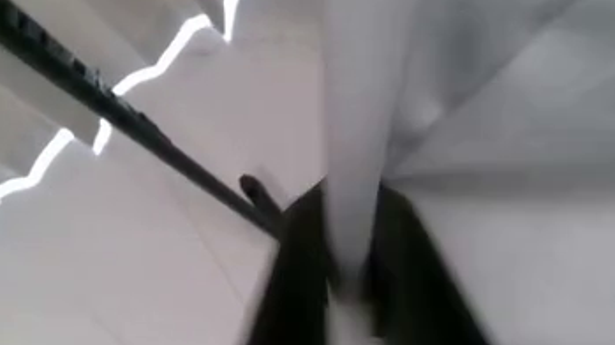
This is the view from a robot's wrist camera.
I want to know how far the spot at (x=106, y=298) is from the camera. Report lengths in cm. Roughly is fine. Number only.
122

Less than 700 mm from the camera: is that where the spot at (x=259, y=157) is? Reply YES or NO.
NO

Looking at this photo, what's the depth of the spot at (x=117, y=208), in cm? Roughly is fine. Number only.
131

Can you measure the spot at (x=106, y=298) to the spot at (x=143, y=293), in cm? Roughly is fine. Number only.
9

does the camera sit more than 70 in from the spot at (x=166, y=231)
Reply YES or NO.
NO

